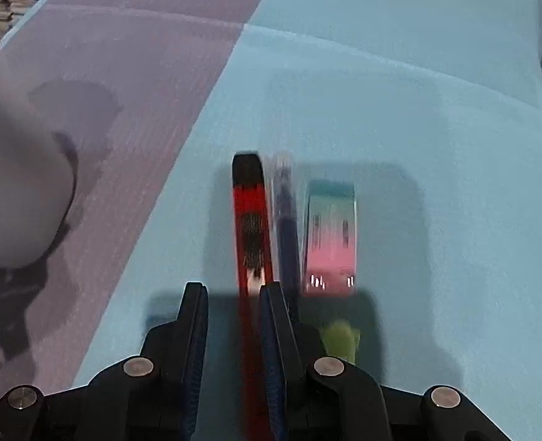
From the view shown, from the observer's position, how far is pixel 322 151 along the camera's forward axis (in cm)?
17.3

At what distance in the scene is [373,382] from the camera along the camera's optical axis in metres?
0.075

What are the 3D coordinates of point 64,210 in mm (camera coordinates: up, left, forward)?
(3, 92, 154)

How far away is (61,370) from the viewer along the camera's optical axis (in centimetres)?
12.9

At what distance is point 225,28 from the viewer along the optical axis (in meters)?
0.207

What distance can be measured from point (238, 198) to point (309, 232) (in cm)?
3.3

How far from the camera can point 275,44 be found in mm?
202

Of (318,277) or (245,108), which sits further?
(245,108)

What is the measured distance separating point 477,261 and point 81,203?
180 millimetres

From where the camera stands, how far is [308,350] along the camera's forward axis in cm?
9.0

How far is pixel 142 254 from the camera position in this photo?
151 mm

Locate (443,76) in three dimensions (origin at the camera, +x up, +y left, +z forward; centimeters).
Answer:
(8.2, -10.3, 19.8)

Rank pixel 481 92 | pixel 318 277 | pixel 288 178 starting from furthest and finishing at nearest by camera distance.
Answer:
1. pixel 481 92
2. pixel 288 178
3. pixel 318 277

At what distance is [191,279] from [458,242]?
11.6 cm

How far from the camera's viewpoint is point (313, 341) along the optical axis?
0.306 ft

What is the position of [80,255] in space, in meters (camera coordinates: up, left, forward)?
(-0.016, 0.081, 0.149)

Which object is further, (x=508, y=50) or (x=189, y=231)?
(x=508, y=50)

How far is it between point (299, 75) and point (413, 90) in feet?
0.208

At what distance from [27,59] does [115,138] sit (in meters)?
0.105

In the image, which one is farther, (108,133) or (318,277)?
(108,133)

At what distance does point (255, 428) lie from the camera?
125 mm

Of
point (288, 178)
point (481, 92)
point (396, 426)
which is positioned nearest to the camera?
point (396, 426)

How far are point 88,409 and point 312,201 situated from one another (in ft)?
0.379
